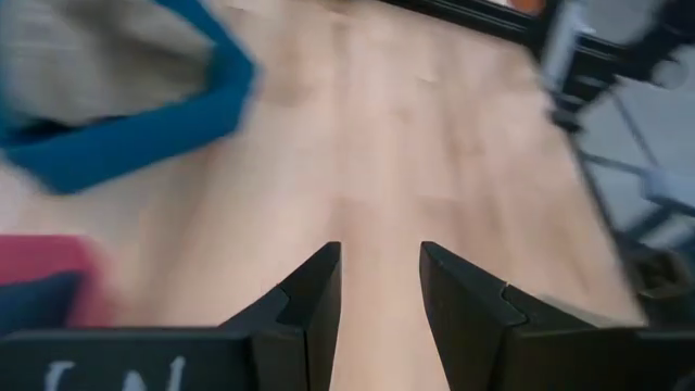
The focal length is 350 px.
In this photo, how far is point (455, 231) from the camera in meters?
0.357

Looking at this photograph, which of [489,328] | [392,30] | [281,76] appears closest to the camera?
[489,328]

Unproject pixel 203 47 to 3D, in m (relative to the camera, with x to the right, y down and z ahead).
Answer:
(-0.129, -0.133, 0.307)

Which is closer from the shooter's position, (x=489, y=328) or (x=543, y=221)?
(x=489, y=328)

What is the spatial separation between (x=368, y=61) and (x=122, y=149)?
0.315 metres

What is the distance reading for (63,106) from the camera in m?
0.252

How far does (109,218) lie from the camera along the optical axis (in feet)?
0.872

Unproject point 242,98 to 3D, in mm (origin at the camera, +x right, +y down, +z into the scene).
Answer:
(-93, -87, 301)

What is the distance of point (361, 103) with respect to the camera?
415 millimetres

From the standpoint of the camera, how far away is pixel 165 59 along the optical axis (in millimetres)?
306

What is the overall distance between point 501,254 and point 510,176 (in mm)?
116

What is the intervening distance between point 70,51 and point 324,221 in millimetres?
233

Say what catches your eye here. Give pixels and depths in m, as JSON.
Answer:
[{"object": "red bin", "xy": [45, 266], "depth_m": 0.205}]

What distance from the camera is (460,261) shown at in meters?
0.089

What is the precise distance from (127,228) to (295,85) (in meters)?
0.229

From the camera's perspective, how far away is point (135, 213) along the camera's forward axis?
27.3 cm

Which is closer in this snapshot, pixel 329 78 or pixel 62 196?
pixel 62 196

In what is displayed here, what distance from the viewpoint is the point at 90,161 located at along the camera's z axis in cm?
24.9
